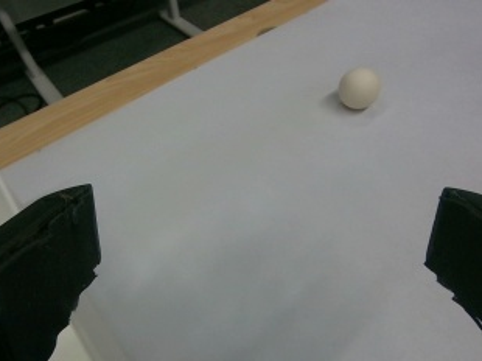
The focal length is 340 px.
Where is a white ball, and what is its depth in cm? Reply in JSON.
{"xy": [358, 91], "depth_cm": 32.4}
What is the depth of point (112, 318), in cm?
22.8
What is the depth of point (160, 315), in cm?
22.8
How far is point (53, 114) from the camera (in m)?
0.41
